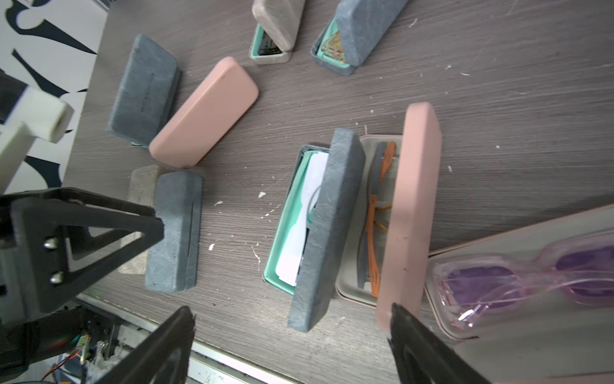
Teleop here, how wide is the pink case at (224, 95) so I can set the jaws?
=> 6.4 cm
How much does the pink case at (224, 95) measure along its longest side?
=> 15.5 cm
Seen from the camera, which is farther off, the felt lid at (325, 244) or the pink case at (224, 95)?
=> the pink case
